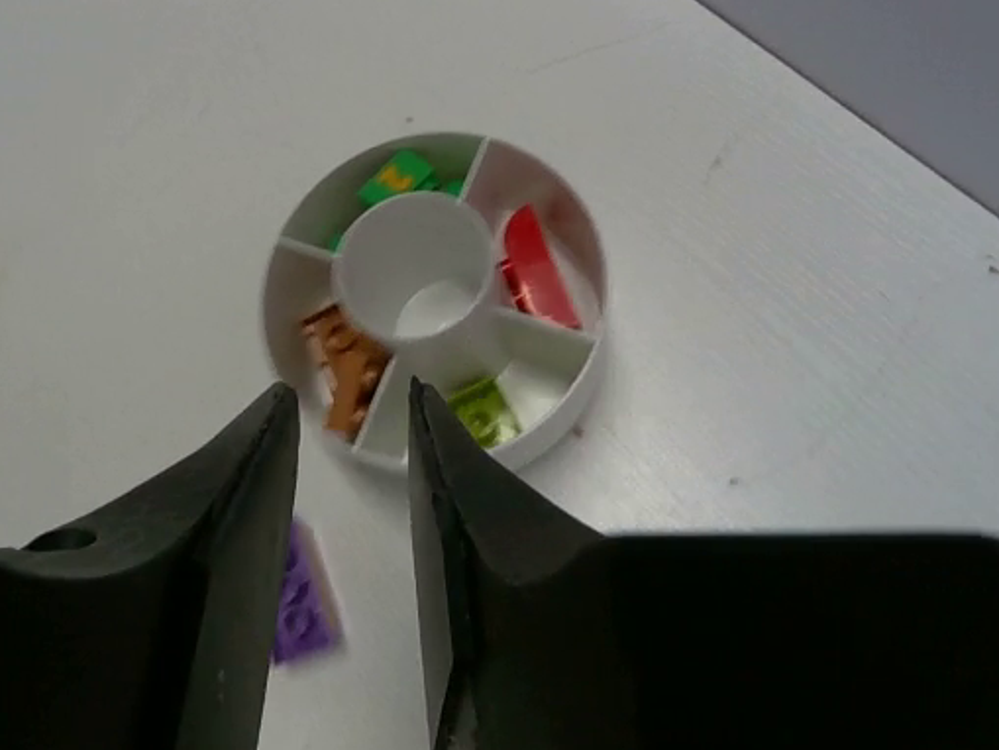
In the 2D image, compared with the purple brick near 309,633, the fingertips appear higher.
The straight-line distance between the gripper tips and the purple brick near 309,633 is 24.8 cm.
